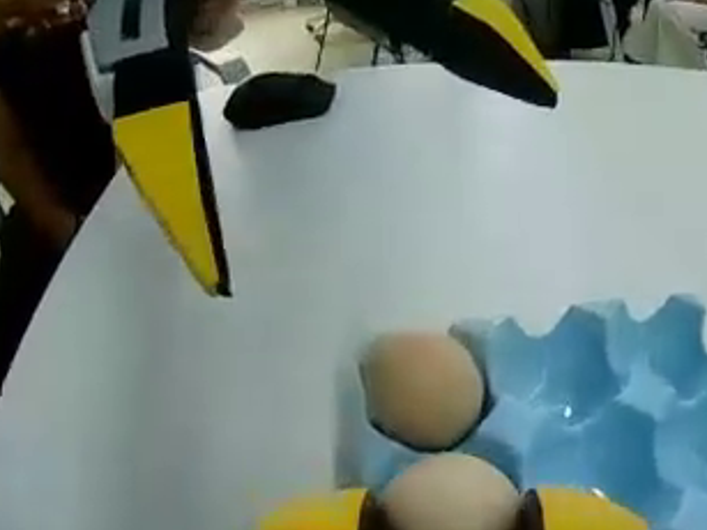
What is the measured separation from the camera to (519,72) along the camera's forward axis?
0.14 metres

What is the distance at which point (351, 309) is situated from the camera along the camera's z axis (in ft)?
0.78

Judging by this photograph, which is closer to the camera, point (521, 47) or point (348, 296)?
point (521, 47)

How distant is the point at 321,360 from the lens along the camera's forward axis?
21.8 centimetres

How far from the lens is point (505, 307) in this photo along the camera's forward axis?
0.22 m

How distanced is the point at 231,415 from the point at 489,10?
0.621 feet

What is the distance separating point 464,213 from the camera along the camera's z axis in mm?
281

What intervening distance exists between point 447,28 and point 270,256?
0.550 ft

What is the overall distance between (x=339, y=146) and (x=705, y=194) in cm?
26.9

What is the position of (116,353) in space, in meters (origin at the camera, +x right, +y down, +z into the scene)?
(-0.130, 0.046, 0.237)

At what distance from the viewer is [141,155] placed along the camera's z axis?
0.360 ft

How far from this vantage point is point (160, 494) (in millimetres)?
177

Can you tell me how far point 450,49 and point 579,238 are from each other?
0.15m

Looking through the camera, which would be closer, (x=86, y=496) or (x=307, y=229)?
(x=86, y=496)

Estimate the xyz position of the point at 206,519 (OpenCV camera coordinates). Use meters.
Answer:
(-0.063, 0.099, 0.168)

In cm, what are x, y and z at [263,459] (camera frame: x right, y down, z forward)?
(-3.9, 7.8, 18.5)

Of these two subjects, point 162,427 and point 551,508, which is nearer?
point 551,508

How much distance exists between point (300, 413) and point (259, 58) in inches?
114.50

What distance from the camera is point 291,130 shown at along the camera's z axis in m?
0.39

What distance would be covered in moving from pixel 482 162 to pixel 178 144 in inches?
9.83

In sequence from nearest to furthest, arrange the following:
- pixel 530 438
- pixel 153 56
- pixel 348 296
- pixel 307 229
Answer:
pixel 153 56, pixel 530 438, pixel 348 296, pixel 307 229

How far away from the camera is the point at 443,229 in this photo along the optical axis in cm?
27.3

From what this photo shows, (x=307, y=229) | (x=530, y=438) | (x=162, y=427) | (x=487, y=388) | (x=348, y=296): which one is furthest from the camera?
(x=307, y=229)
